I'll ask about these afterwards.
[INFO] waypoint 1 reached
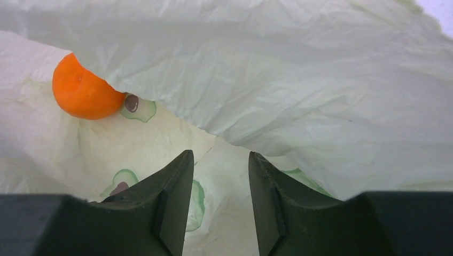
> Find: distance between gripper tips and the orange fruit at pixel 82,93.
about 18.4 cm
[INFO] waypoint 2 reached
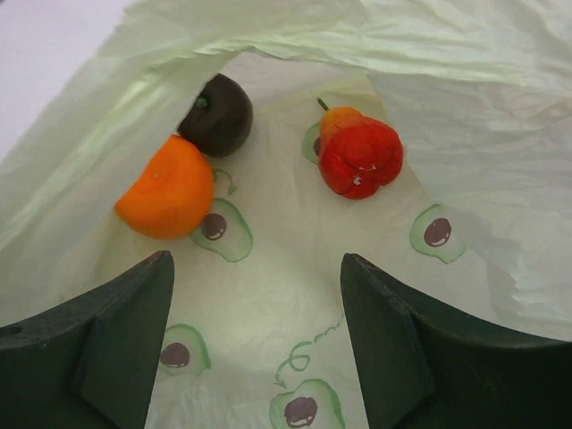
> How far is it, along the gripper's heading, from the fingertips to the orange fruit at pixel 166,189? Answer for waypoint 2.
about 10.4 cm
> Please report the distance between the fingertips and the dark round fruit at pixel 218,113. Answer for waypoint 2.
about 16.6 cm
